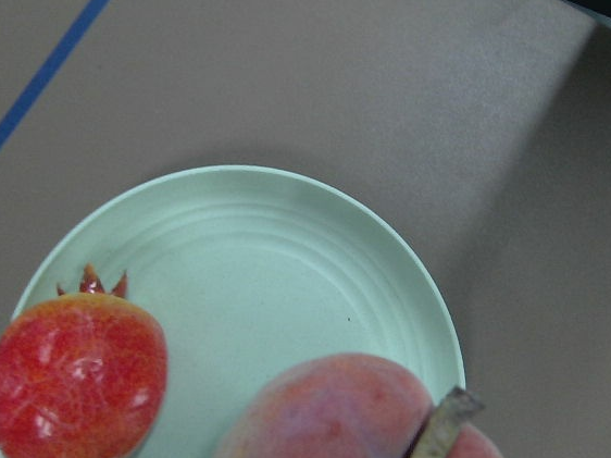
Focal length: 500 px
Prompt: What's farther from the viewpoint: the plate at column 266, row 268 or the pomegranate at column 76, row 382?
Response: the plate

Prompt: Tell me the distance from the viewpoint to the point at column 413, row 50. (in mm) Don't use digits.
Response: two hundred ninety millimetres

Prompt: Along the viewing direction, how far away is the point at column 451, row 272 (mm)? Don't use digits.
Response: two hundred seventy-three millimetres

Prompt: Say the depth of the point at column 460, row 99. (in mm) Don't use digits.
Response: two hundred eighty-five millimetres

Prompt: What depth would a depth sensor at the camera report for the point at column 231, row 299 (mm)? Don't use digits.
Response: two hundred seventy millimetres

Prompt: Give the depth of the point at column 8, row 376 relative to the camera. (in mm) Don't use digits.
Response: two hundred seven millimetres

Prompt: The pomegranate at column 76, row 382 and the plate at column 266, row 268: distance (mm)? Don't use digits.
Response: one hundred six millimetres

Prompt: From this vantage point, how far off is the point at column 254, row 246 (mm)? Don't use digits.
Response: two hundred seventy-two millimetres

